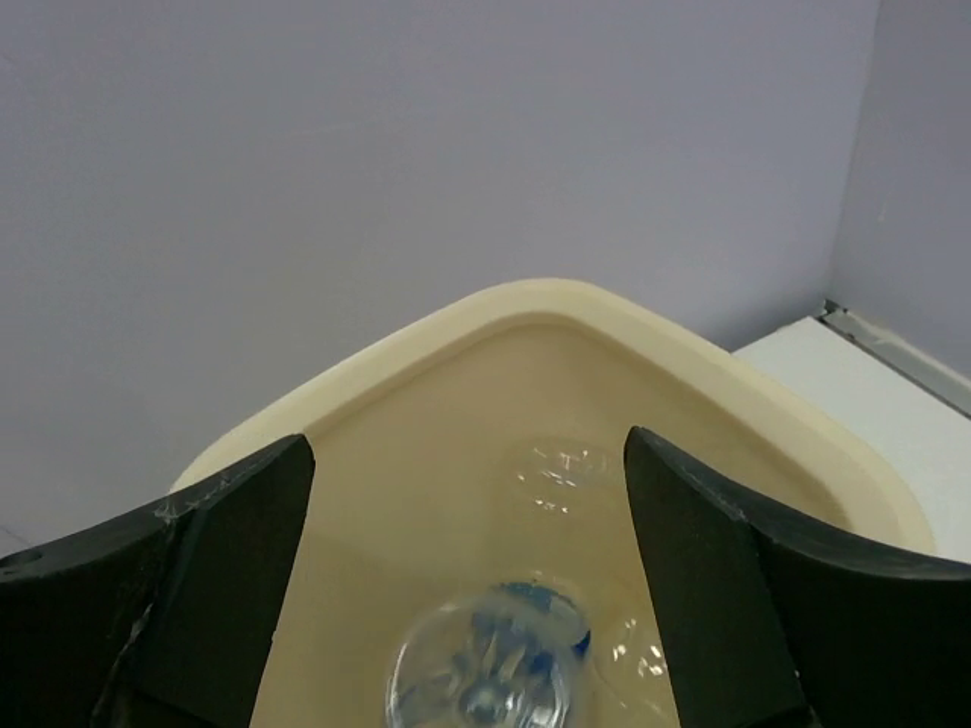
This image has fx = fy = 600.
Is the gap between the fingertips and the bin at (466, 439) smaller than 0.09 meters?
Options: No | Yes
No
